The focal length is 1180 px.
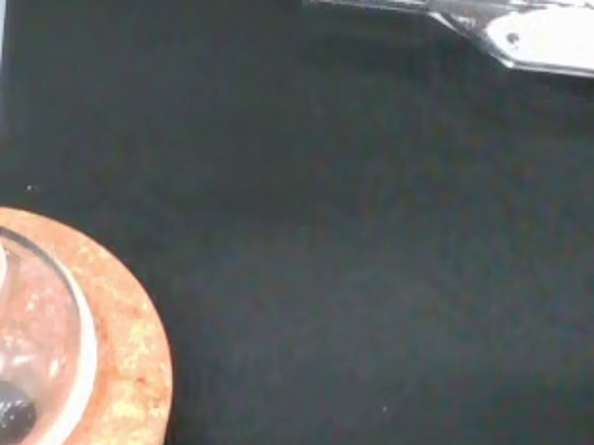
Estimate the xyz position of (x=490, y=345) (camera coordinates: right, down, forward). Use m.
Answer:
(0.042, 0.027, 0.268)

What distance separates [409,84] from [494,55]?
0.088 ft

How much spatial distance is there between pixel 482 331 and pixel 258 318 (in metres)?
0.05

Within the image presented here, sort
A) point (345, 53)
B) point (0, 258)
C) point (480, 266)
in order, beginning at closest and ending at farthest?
point (0, 258) → point (480, 266) → point (345, 53)

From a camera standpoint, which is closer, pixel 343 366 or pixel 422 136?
pixel 343 366

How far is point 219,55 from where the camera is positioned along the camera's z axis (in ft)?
1.03

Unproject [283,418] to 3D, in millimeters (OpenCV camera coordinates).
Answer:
(-3, 41, 247)

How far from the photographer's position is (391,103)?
1.025ft

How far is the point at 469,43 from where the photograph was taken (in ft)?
1.09

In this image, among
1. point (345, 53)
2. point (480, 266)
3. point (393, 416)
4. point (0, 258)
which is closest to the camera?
point (0, 258)

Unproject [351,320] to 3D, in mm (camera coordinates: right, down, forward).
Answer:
(12, 22, 266)

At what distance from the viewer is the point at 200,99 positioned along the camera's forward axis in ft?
0.99

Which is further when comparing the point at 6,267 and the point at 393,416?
the point at 393,416

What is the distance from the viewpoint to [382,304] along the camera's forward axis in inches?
10.64

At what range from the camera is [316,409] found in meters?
0.25

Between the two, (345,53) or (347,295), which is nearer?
(347,295)

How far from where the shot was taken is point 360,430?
0.25 metres

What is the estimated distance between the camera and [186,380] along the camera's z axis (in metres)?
0.25

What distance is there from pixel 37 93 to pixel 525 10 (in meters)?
0.13

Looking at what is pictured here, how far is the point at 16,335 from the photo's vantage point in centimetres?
19.3

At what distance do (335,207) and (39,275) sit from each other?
0.10 metres
